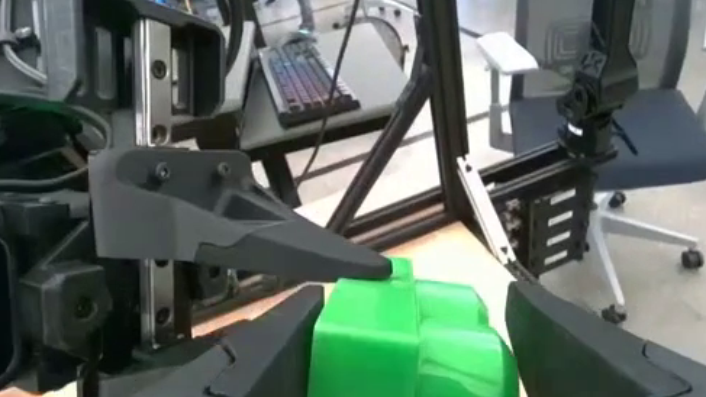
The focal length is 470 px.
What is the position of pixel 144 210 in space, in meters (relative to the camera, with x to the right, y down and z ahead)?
(-0.057, 0.003, 0.130)

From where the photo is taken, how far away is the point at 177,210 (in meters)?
0.132

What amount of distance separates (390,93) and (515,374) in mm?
847

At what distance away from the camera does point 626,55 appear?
649 millimetres

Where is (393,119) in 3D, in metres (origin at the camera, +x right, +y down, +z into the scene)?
(0.050, -0.096, 0.578)

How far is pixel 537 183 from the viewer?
698mm

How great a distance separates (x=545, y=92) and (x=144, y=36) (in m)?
1.554

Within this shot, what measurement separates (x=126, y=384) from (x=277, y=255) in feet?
0.206

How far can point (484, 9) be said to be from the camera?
4064 mm

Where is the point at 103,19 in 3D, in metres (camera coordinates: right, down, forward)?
(-0.071, -0.051, 0.139)

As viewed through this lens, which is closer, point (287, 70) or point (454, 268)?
point (454, 268)

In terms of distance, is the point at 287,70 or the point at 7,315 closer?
the point at 7,315

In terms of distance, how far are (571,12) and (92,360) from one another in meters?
1.501

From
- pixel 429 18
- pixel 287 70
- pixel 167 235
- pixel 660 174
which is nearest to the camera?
pixel 167 235

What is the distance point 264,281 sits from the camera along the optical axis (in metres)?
0.638

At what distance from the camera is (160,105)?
15.2 cm

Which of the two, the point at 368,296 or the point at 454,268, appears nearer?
the point at 368,296

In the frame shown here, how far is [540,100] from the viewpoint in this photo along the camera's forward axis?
150.6 centimetres

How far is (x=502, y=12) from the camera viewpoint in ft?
12.780

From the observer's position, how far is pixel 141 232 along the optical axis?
13.0 centimetres

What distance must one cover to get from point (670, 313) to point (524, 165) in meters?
1.065

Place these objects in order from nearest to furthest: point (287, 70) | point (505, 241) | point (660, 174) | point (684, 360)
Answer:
point (684, 360) < point (505, 241) < point (287, 70) < point (660, 174)

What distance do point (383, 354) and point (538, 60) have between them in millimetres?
1538
